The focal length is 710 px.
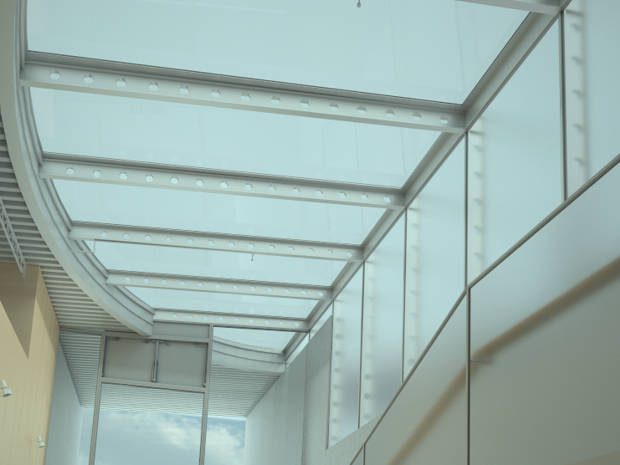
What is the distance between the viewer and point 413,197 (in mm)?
9515

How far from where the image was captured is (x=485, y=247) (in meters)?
7.21

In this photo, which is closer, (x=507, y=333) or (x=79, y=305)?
(x=507, y=333)

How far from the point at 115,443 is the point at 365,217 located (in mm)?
6058

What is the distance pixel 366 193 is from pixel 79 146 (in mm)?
3518

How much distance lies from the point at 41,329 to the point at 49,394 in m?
1.83

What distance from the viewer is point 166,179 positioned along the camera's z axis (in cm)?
911

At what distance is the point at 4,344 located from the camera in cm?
814

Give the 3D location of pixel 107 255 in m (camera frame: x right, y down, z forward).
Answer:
(-3.15, 0.34, 11.41)

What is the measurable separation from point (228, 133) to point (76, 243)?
3474mm

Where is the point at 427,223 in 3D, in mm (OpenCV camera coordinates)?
(1375, -75, 8902)

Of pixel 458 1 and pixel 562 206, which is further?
pixel 458 1

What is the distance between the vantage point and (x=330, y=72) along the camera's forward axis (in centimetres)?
771

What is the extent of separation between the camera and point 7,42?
6.32 m

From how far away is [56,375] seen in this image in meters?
12.6

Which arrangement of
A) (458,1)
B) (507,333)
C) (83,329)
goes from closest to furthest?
(507,333)
(458,1)
(83,329)

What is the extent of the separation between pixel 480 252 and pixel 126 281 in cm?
702

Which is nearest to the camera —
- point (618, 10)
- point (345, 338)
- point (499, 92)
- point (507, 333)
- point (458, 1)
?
point (507, 333)

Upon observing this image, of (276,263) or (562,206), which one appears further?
(276,263)

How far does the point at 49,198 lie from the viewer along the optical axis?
9.36 metres

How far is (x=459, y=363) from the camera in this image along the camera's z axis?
3503 millimetres

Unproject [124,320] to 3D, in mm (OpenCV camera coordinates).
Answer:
(-3261, 1475, 12547)

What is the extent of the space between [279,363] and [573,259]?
1138 cm
